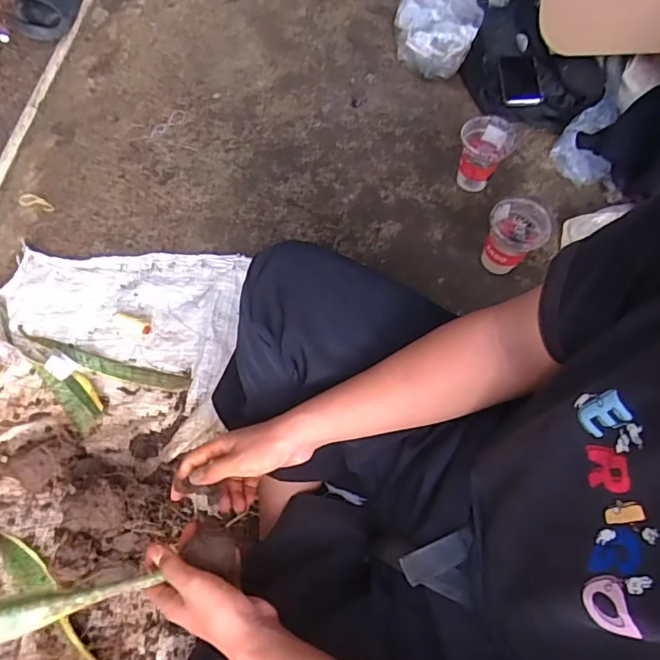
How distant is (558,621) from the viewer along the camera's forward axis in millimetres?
341

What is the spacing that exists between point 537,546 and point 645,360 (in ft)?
0.506

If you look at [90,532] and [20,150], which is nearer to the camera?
[90,532]

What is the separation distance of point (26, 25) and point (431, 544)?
1.252 meters

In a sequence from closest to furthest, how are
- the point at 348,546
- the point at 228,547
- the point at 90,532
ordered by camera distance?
1. the point at 228,547
2. the point at 348,546
3. the point at 90,532

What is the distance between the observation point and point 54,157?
0.989 m

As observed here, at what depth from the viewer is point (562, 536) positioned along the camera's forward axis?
34.5 centimetres

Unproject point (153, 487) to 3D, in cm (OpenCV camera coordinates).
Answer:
(-23.0, 20.5, 68.5)

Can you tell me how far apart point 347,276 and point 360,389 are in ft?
0.439

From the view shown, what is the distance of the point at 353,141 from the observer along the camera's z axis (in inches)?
41.00

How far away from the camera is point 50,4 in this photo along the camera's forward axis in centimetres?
107.6

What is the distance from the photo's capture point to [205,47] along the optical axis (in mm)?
1152

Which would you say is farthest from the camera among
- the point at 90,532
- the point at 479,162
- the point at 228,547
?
the point at 479,162

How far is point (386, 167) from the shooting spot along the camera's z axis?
1014mm

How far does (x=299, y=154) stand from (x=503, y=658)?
2.853 ft

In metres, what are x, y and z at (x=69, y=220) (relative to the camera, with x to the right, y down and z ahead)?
(-0.462, -0.195, 0.932)

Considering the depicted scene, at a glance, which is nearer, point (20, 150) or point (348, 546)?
point (348, 546)

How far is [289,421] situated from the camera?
21.20 inches

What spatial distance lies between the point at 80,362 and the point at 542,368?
0.663m

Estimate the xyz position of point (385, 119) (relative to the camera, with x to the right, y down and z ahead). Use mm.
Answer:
(114, -433, 1081)

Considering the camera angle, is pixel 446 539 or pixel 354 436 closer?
pixel 446 539

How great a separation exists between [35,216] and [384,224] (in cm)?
61.8

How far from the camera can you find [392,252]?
3.049ft
